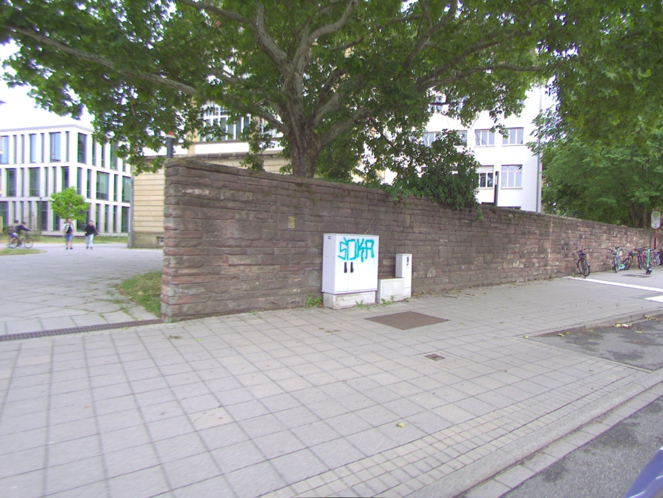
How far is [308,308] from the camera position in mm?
7395

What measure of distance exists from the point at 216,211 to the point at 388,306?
3646 mm

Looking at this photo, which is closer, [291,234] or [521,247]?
[291,234]

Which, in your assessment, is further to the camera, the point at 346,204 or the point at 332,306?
the point at 346,204

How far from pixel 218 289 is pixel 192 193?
4.93 feet

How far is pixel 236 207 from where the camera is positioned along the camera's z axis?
6.73m

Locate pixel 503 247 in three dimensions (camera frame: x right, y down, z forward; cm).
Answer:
(527, -4, 1244)

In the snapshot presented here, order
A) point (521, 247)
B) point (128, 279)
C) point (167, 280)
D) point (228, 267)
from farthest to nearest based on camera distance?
1. point (521, 247)
2. point (128, 279)
3. point (228, 267)
4. point (167, 280)

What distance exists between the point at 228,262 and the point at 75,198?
4231 cm

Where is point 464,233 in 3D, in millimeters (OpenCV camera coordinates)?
(3622, -421, 11058)

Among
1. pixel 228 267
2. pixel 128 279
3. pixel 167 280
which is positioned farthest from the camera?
pixel 128 279

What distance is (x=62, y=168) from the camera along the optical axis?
48.7m

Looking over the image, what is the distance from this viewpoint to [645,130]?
33.0 ft

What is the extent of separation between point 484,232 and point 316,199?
6088mm

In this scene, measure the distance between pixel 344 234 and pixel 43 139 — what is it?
2154 inches

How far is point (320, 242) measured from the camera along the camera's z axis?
7850 millimetres

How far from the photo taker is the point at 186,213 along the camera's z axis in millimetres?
6230

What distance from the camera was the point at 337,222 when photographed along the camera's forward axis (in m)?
8.14

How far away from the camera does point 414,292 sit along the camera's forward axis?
31.4 feet

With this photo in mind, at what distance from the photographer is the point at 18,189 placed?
50.5 meters

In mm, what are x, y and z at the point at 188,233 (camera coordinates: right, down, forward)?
(-2154, -228, 6272)

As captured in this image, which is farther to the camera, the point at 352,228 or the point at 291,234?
the point at 352,228

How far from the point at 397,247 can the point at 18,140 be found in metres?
58.0
